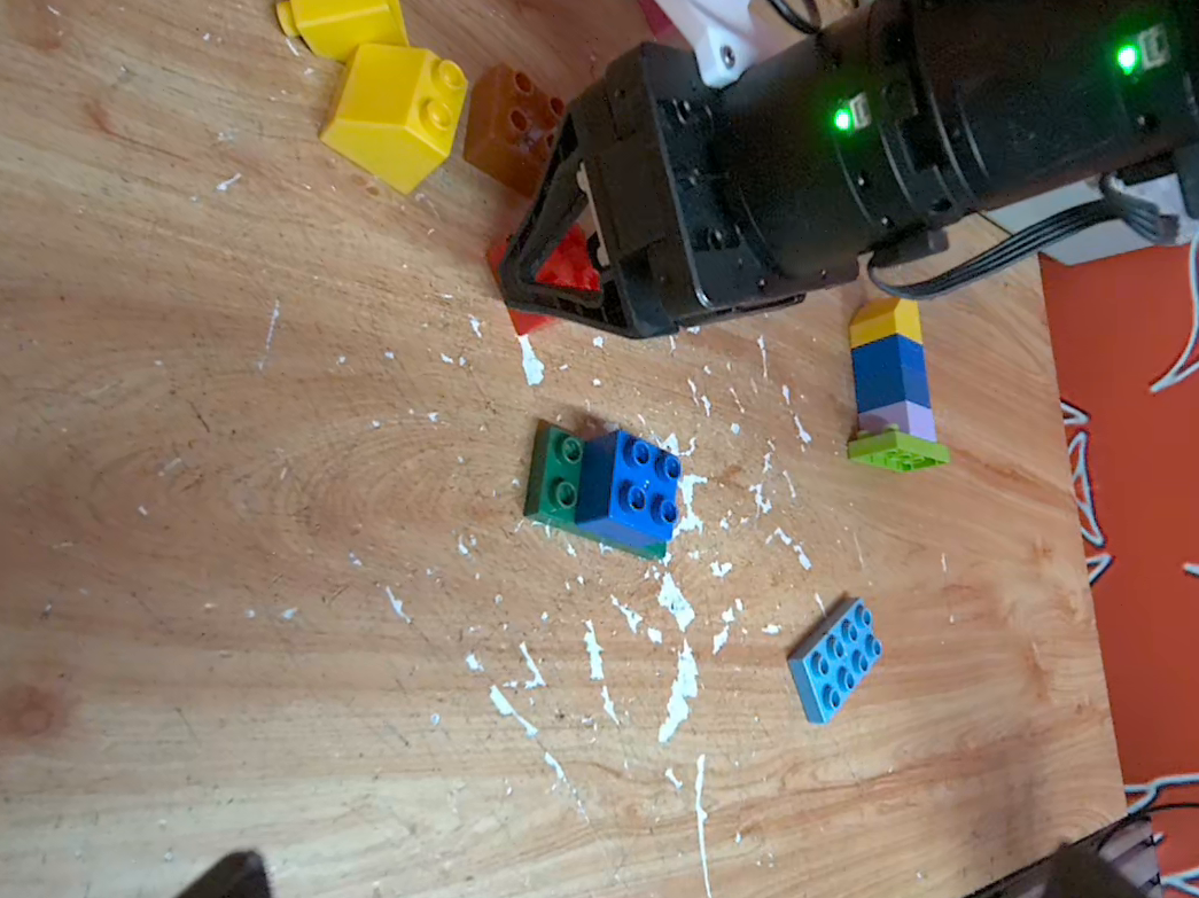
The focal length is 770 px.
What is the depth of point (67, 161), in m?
0.198
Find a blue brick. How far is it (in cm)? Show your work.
Location: (628, 479)
Edges: (623, 543), (636, 439)
Span in the image = sqrt((636 - 623)^2 + (543 - 439)^2) = 105 px
Real span: about 3.7 cm
Depth = focal length * real span / span in the image = 770 * 3.7 / 105 = 27.1 cm
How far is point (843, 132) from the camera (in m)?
0.198
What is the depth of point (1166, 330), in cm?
73.1
